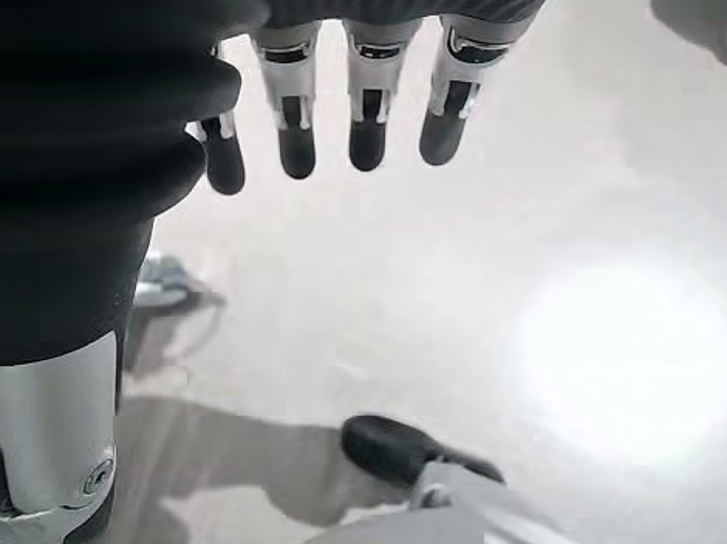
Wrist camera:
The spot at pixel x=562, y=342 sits 62.7 cm from the camera.
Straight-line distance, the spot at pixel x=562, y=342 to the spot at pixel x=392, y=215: 27.3 cm.
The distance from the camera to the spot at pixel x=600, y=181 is 64.7 cm.
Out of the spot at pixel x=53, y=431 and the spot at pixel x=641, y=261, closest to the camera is the spot at pixel x=53, y=431.
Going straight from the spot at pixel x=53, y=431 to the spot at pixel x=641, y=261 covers 68.9 cm.
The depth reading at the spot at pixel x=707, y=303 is 61.3 cm.
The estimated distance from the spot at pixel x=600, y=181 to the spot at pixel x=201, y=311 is 58.1 cm.
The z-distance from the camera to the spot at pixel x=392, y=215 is 67.7 cm.
